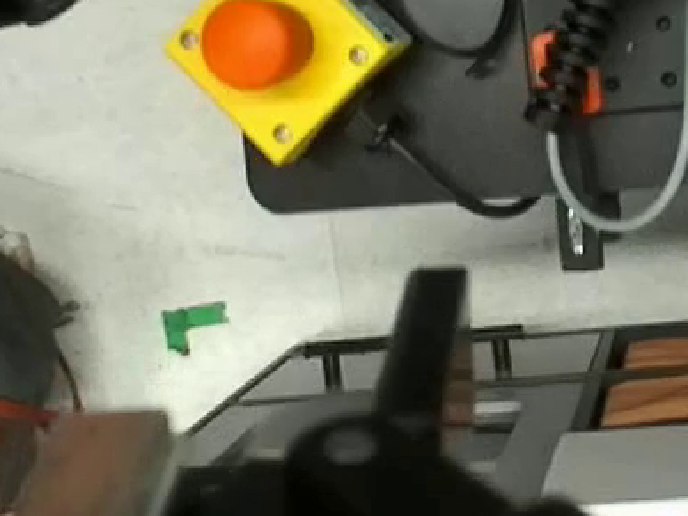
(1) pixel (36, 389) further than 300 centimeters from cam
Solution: No
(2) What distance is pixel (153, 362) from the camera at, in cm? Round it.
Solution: The camera is separated from pixel (153, 362) by 150 centimeters.
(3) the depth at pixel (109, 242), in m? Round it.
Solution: The distance from the camera to pixel (109, 242) is 1.49 meters.
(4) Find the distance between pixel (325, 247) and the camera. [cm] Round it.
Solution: The estimated depth of pixel (325, 247) from the camera is 142 centimeters.
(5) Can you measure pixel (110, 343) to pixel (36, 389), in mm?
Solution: Pixel (36, 389) lies at a distance from pixel (110, 343) of about 102 millimeters.
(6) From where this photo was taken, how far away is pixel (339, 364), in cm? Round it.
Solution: The range from the camera to pixel (339, 364) is 133 centimeters.
